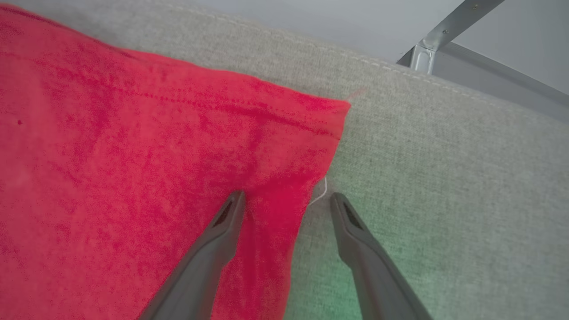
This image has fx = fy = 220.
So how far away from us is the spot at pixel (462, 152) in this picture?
roughly 12.5 centimeters

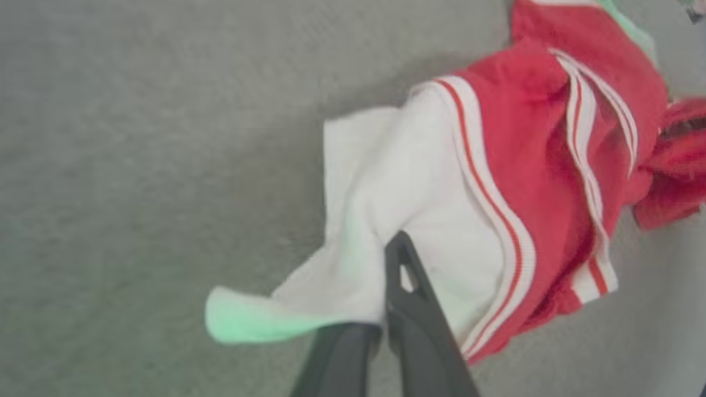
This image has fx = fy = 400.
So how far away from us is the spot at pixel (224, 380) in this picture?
roughly 16.0 centimeters

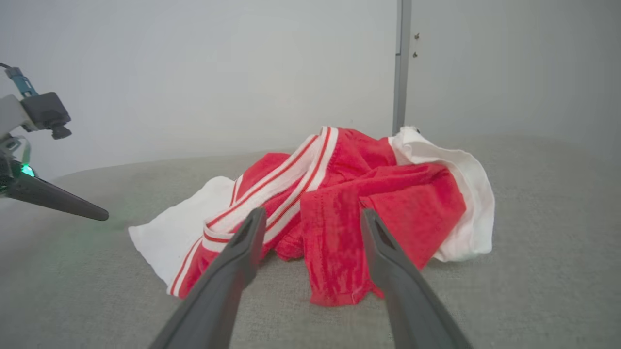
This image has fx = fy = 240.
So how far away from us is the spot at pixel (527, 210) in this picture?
roughly 22.6 centimeters

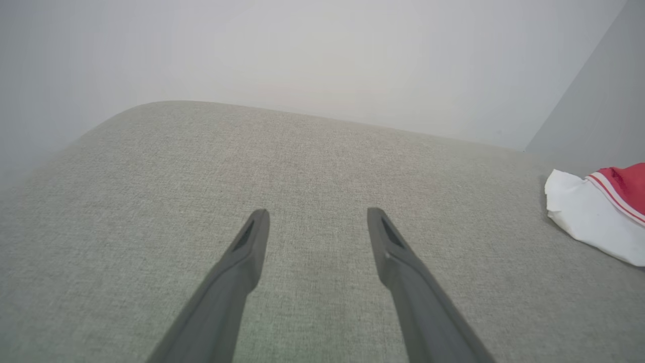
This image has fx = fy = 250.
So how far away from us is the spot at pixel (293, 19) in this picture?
roughly 46.0 centimeters

